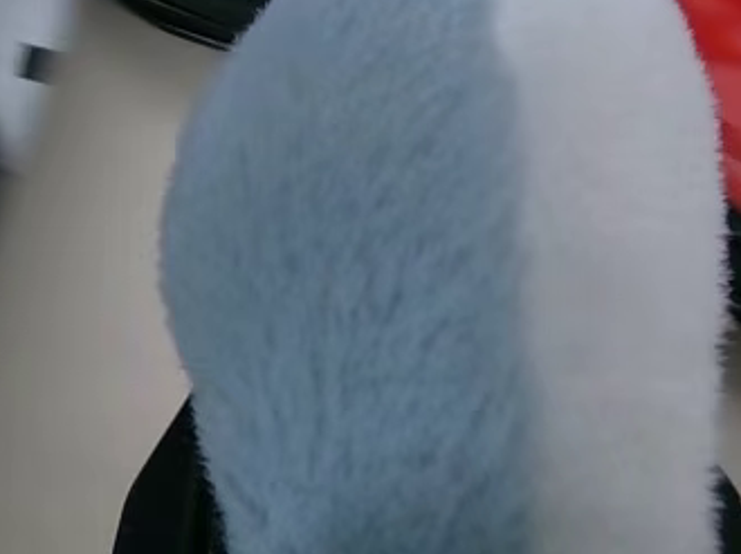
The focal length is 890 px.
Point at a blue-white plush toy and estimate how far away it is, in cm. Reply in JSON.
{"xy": [445, 207], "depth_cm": 5.5}
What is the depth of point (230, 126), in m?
0.060
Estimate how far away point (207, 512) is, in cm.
7.0
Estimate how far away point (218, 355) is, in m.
0.060
